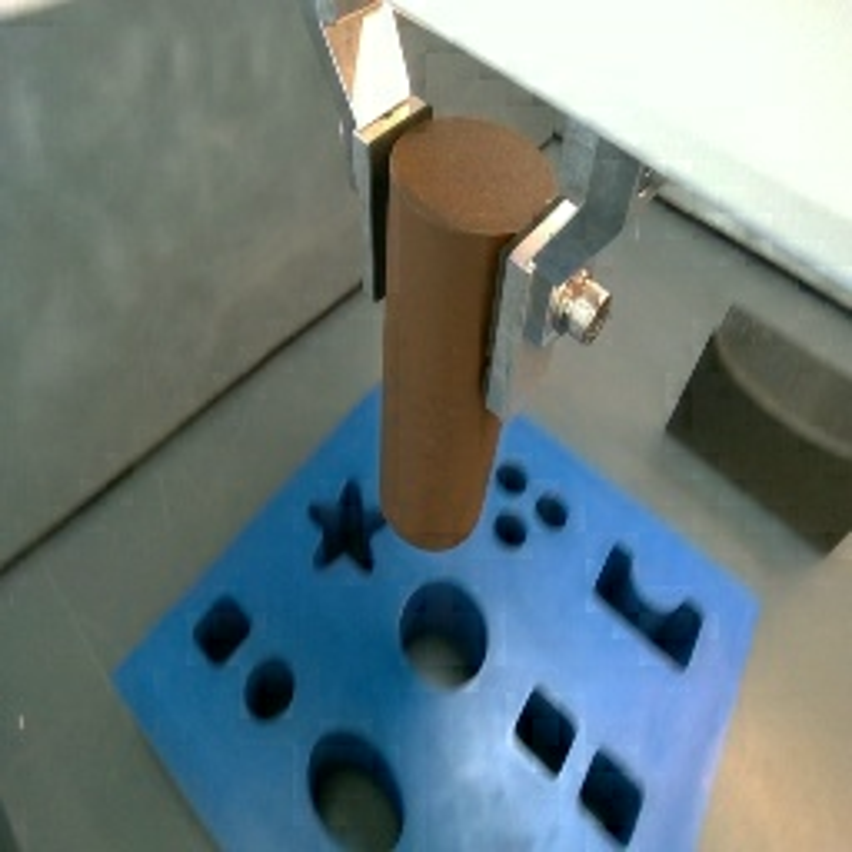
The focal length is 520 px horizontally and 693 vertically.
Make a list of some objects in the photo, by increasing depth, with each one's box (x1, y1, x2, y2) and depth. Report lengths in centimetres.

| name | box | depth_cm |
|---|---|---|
| blue shape sorting board | [116, 393, 755, 852] | 24.8 |
| dark gray arch block | [669, 306, 852, 549] | 33.7 |

